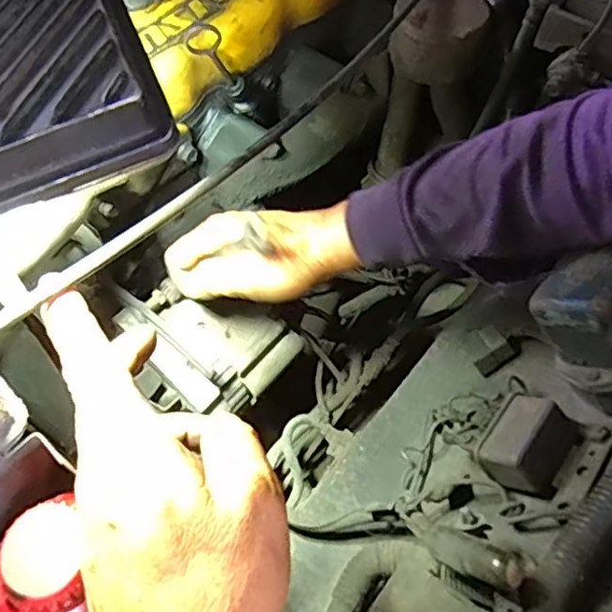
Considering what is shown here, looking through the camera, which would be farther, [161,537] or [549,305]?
[549,305]

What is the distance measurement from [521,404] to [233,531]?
207 mm

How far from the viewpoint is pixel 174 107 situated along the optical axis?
0.52 m

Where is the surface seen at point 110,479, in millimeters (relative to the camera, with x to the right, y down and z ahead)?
(-75, 65, 240)

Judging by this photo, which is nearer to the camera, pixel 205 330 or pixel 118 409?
pixel 118 409

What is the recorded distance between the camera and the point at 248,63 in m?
0.55

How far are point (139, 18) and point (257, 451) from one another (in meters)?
0.41

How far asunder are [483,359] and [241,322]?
0.647 feet

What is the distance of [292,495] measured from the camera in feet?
1.69

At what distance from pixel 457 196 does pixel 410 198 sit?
3.1 centimetres

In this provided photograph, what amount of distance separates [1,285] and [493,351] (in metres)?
0.32

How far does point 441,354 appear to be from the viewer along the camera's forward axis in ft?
1.65

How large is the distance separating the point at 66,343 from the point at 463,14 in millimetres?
437

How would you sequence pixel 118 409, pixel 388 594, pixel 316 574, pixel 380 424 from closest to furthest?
pixel 118 409, pixel 388 594, pixel 316 574, pixel 380 424

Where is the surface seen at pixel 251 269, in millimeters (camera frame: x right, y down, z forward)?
(-39, -27, 424)

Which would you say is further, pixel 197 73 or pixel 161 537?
pixel 197 73

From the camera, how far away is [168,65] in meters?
0.49

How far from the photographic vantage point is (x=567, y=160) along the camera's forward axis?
0.33m

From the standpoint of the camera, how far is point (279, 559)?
23.8 cm

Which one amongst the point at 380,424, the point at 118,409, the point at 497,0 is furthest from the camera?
the point at 497,0

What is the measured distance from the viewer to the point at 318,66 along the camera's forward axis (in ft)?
1.92

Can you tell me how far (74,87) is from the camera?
17.7 cm

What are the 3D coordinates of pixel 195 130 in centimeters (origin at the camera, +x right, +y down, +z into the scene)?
(-10.3, -16.5, 54.7)
